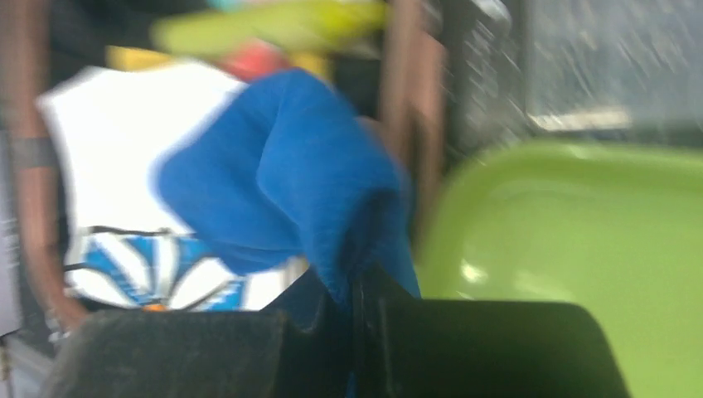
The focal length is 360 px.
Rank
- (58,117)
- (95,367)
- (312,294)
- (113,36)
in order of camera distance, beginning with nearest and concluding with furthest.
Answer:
1. (95,367)
2. (312,294)
3. (58,117)
4. (113,36)

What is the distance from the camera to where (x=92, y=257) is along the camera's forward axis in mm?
363

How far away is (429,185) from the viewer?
9.60 inches

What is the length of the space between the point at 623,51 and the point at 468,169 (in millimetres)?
145

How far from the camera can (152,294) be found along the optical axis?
337 millimetres

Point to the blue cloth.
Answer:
[307,191]

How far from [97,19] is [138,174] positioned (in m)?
0.192

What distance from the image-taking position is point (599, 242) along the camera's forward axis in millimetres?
271

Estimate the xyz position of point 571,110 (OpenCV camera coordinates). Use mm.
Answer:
(164, -69, 267)

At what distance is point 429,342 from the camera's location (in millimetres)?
32

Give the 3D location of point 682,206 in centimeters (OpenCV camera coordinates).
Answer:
(22.6, 0.2, 24.3)

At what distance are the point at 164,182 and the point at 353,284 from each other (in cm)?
12.4

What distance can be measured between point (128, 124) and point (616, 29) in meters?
0.398

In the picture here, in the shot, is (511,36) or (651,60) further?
(511,36)

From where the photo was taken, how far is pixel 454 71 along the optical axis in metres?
0.299

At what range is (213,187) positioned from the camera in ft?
0.535

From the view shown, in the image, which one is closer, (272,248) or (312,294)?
(312,294)

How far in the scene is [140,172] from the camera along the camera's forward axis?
1.082 ft
